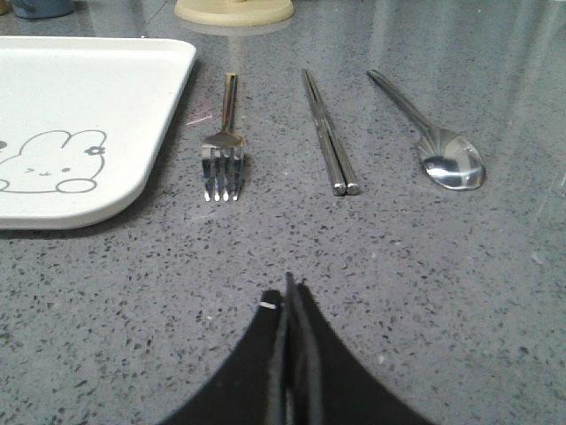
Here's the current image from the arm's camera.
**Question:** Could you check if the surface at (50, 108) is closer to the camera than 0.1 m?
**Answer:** No.

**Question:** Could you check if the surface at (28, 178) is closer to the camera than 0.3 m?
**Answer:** Yes.

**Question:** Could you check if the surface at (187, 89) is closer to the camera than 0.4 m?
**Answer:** Yes.

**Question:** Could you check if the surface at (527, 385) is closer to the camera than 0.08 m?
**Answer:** No.

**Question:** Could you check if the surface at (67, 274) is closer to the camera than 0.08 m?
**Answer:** No.

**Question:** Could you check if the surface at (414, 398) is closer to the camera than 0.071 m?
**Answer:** No.

